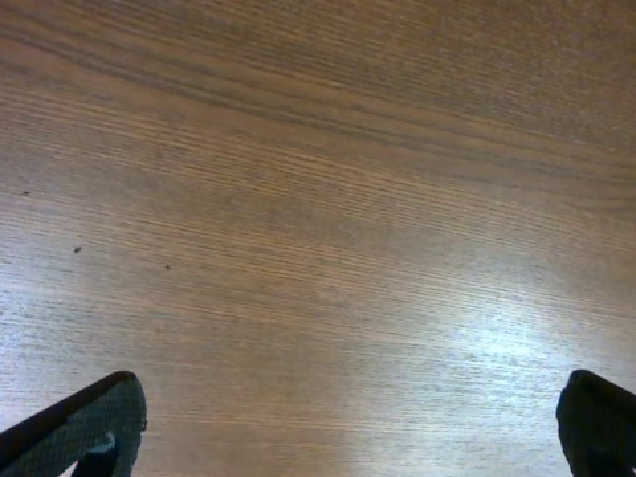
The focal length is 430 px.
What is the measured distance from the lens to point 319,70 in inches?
7.61

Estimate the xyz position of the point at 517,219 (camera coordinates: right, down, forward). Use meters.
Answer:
(0.110, -0.011, 0.227)

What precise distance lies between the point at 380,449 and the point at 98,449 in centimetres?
23.7

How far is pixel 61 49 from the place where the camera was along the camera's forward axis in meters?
0.185

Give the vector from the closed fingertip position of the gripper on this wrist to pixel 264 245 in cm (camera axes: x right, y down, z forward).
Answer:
(-3.5, -3.0, 12.8)

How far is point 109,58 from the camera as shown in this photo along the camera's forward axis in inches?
7.37

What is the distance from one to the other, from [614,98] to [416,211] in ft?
0.383

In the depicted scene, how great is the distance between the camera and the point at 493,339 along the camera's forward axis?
10.07 inches

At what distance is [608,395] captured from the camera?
73 millimetres

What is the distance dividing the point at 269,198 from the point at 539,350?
19.5cm

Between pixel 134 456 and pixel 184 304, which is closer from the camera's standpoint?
pixel 134 456

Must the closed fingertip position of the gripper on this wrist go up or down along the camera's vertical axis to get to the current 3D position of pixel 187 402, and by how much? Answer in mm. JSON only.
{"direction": "down", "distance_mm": 60}

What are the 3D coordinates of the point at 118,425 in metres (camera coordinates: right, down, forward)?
(-0.040, 0.037, 0.089)

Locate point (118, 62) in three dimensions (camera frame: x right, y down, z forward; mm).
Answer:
(-83, -73, 188)

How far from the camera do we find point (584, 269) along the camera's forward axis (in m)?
0.242

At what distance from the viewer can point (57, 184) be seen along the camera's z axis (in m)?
0.205

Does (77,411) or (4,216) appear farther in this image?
(4,216)

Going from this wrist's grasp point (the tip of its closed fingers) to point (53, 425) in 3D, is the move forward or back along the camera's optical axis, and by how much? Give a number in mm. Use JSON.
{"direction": "back", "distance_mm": 22}

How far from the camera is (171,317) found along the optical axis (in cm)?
23.4

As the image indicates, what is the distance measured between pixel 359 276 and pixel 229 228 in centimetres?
7.2

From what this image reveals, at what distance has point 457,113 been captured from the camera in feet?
0.669

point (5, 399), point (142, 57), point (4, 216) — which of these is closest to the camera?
point (142, 57)

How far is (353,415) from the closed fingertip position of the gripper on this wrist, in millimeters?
191

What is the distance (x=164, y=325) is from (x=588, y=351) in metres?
0.262

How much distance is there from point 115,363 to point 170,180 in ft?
0.354

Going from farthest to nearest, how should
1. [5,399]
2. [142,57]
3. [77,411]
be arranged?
[5,399] > [142,57] > [77,411]

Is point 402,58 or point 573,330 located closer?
point 402,58
